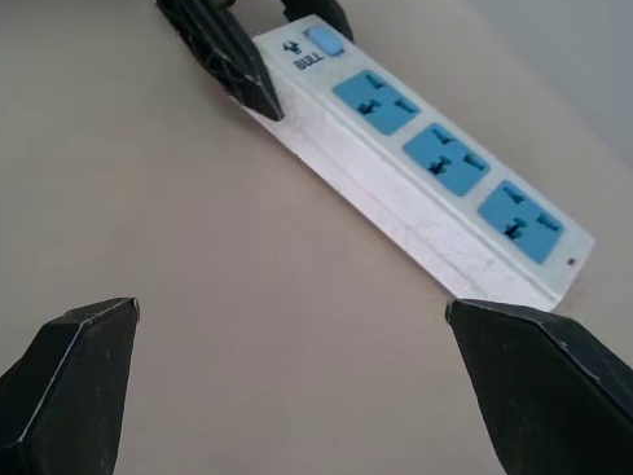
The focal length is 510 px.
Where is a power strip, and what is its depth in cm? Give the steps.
Position in the image: (443, 197)
Edge pixels: (258, 49), (561, 297)
Apparent size = sqrt((561 - 258)^2 + (297 - 49)^2) = 392 px
Actual size ≈ 18.2 cm
Depth = focal length * actual size / apparent size = 510 * 18.2 / 392 = 23.7 cm
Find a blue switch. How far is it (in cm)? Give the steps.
Position in the image: (321, 35)
Edge pixels: (312, 27), (342, 53)
Apparent size = sqrt((342 - 312)^2 + (53 - 27)^2) = 40 px
Actual size ≈ 2.2 cm
Depth = focal length * actual size / apparent size = 510 * 2.2 / 40 = 28.1 cm
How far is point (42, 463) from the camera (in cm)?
6.0
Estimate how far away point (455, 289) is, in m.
0.250
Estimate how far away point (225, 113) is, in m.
0.268
